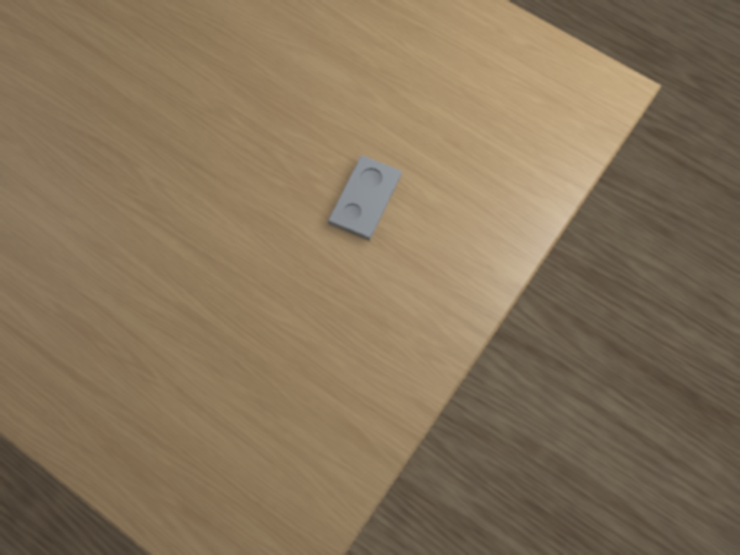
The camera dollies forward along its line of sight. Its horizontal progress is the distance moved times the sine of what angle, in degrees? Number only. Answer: 21
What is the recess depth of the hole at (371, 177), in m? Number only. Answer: 0.003
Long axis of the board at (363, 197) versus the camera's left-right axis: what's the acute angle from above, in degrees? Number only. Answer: 66
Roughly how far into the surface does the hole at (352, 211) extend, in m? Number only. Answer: 0.003
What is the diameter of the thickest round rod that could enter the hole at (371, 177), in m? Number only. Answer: 0.019
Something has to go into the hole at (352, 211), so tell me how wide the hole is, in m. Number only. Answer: 0.016
